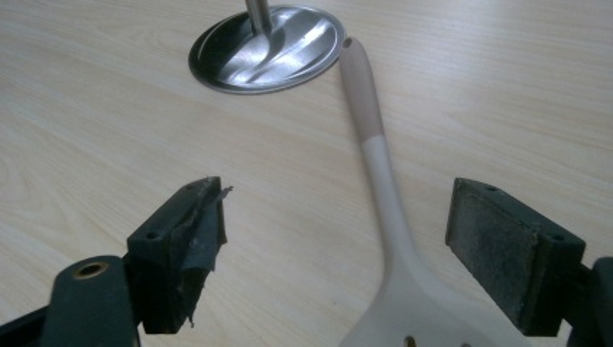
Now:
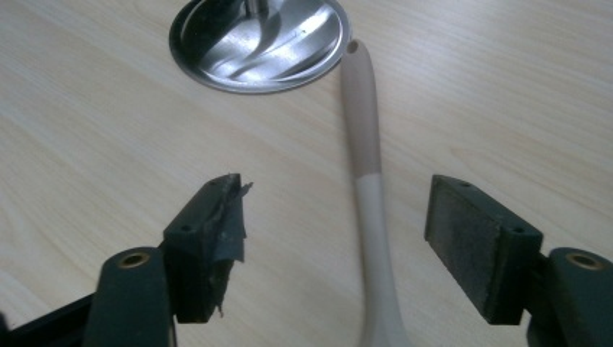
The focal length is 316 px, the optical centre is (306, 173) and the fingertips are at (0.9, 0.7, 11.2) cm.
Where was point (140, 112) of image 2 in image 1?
[168, 119]
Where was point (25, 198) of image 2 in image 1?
[75, 195]
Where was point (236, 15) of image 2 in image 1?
[246, 35]
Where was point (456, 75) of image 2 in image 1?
[454, 57]
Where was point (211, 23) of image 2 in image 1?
[224, 43]
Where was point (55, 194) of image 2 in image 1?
[100, 189]
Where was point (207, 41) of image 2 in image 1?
[221, 56]
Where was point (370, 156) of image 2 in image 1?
[372, 122]
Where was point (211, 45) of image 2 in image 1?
[226, 60]
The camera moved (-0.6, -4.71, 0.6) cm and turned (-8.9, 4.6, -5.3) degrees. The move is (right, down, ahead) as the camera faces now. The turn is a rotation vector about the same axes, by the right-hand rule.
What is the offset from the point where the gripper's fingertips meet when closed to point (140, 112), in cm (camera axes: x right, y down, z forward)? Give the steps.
Same point in image 1: (168, 119)
Lens distortion: small
Without the rotation = (168, 119) rotated by (8.9, -4.6, 5.3) degrees = (138, 48)
Disparity in y = 48 − 112 = -64 px
Pixels from centre = 48 − 173 = -125 px
Depth = (focal length × move down − pixels from centre × move ahead) ÷ disparity = (316 × (-4.71) − (-125) × 0.6) ÷ (-64) = (-1488.36 − (-75)) ÷ (-64) = -1413.36 ÷ (-64) = 22.1 cm
Right of the camera = (x − centre x) × depth ÷ focal length = (140 − 306) × 22.1 ÷ 316 = -11.6 cm
Down from the camera = (y − centre y) × depth ÷ focal length = (112 − 173) × 22.1 ÷ 316 = -4.3 cm
From the fingertips = (right, down, depth) − fingertips = (-11.6, -4.3, 22.1) − (0.9, 0.7, 11.2) = (-12.5, -5.0, 10.9) cm
Would the fingertips close on that exact spot? no
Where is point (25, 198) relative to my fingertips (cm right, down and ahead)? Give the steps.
Same point in image 1: (75, 195)
Lens distortion: small
Without the rotation = (75, 195) rotated by (8.9, -4.6, 5.3) degrees = (33, 121)
Disparity in y = 121 − 198 = -77 px
Pixels from centre = 121 − 173 = -52 px
Depth = (focal length × move down − pixels from centre × move ahead) ÷ disparity = (316 × (-4.71) − (-52) × 0.6) ÷ (-77) = (-1488.36 − (-31.2)) ÷ (-77) = -1457.16 ÷ (-77) = 18.9 cm
Right of the camera ≈ -17.0 cm
Down from the camera ≈ 1.6 cm
From the fingertips = (right, down, depth) − fingertips = (-17.0, 1.6, 18.9) − (0.9, 0.7, 11.2) = (-17.9, 0.9, 7.7) cm
Would the fingertips close on that exact spot? no
